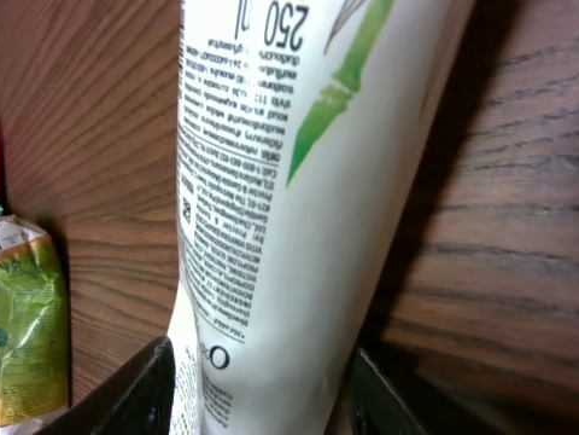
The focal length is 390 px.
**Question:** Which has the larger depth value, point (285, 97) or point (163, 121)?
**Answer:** It would be point (163, 121).

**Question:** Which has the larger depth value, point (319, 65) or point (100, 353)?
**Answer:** It would be point (100, 353).

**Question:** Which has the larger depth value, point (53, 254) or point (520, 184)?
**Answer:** It would be point (53, 254).

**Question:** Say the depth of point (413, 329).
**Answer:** Estimated at 0.091 m.

